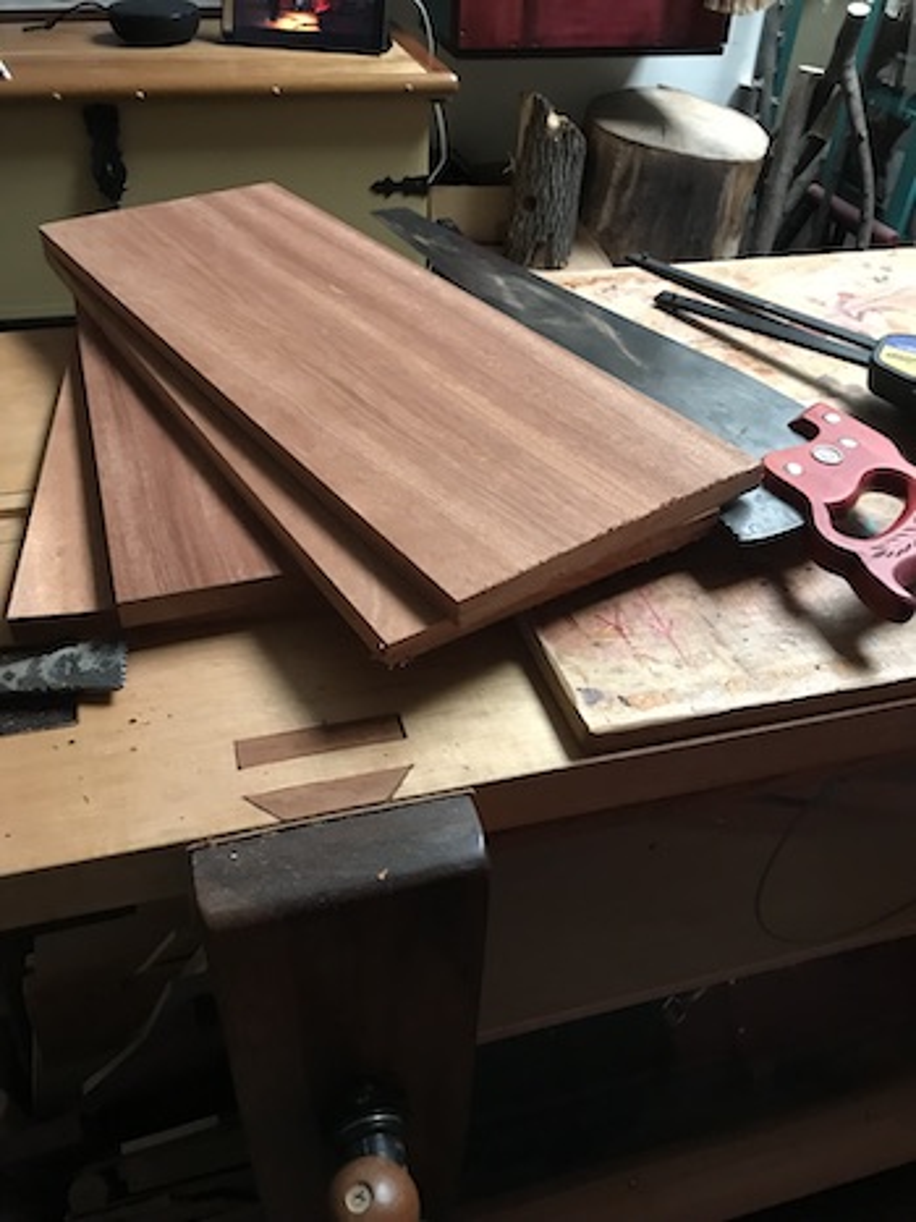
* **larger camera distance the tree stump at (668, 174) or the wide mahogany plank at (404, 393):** tree stump
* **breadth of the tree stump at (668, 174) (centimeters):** 21
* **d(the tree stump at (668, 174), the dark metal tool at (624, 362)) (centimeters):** 94
